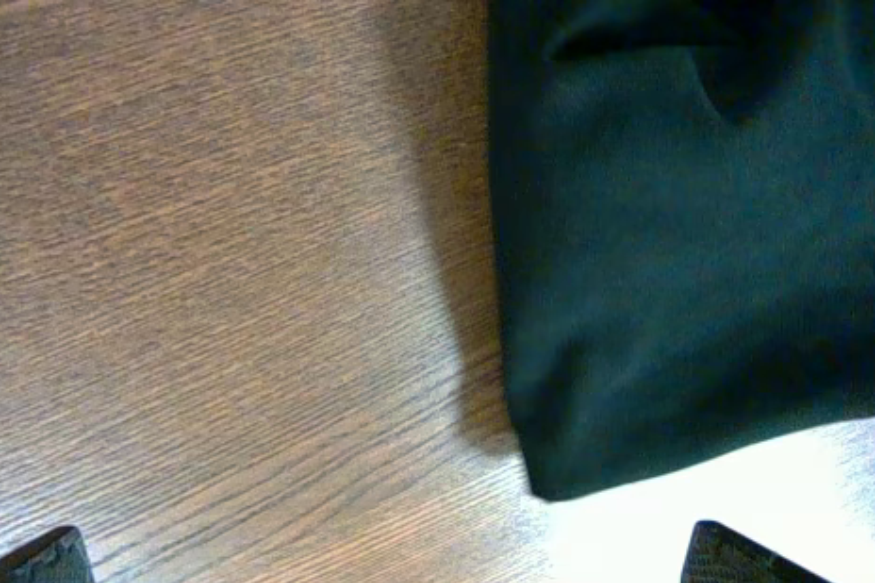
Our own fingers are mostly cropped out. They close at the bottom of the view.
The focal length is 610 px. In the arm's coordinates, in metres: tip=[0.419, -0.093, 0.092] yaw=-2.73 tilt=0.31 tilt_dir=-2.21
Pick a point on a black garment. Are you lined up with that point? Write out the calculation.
Black garment: at (743, 140)
Going straight down, the gripper lands at: (301, 353)
Offset right in the image ~ 0.130 m
Offset up in the image ~ 0.065 m
Image right, in the arm's axes = (cos(yaw), sin(yaw)) = (cos(-2.73), sin(-2.73)) = (-0.916, -0.400)
Image up, in the arm's axes = (-sin(yaw), cos(yaw)) = (0.400, -0.916)
Move = offset right * image right + offset up * image up = 0.130 * (-0.916, -0.400) + 0.065 * (0.400, -0.916) = (-0.093, -0.112) m
Target = tip + move = (0.419, -0.093) + (-0.093, -0.112) = (0.326, -0.205) m
Length of the move = sqrt((-0.093)**2 + (-0.112)**2) = 0.146 m
Lined up (within 0.02 m)? 0.146 >= 0.02, so no
